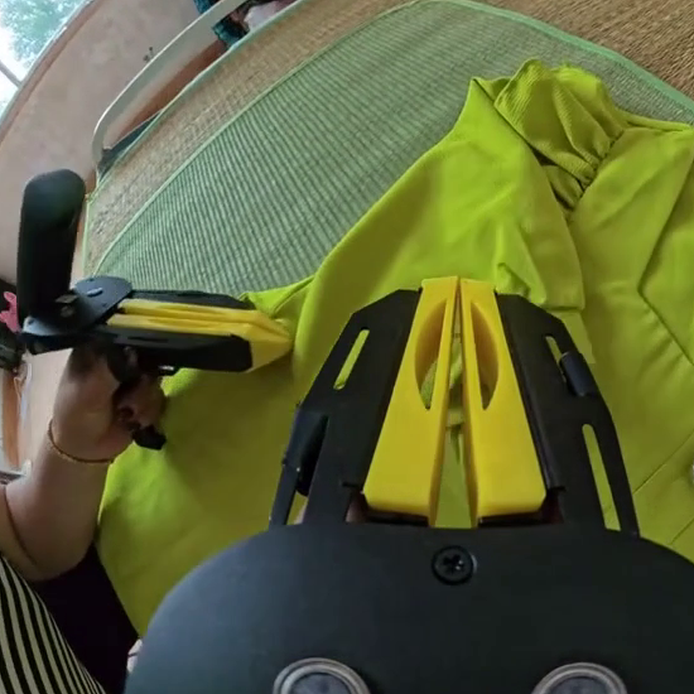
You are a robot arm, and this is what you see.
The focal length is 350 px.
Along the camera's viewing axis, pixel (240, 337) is 223 mm out.
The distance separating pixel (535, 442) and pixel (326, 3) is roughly 686 mm.
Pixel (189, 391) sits 288 mm from the camera.
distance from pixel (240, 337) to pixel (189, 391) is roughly 100 mm
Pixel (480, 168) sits 192 mm from the camera.
